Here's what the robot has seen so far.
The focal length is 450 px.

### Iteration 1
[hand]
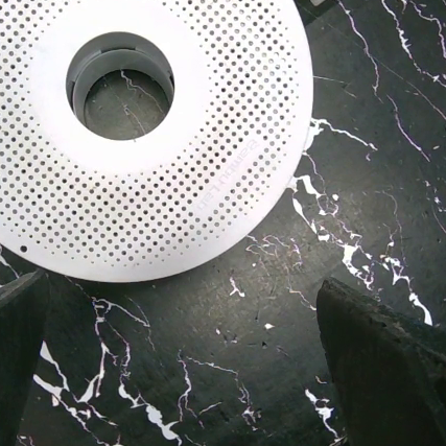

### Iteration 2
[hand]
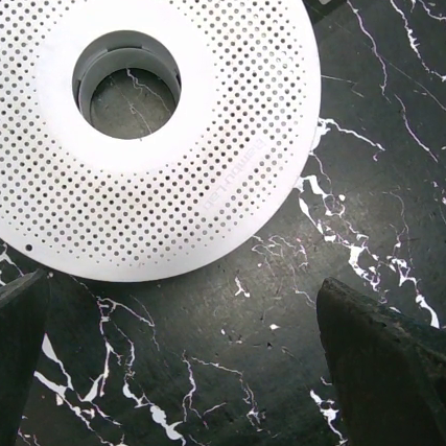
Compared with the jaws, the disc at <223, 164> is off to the right.
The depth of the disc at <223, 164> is 0.230 m.
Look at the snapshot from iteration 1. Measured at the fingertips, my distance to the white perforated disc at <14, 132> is 0.129 m.
